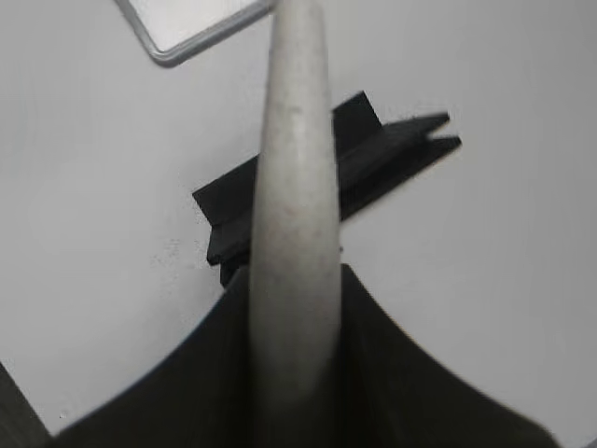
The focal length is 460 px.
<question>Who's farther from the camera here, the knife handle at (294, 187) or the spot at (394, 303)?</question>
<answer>the spot at (394, 303)</answer>
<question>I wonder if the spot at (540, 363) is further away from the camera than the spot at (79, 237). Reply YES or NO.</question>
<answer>YES</answer>
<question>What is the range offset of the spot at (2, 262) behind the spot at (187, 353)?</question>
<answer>26.5 cm</answer>
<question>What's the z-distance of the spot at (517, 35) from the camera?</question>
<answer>38.0 cm</answer>
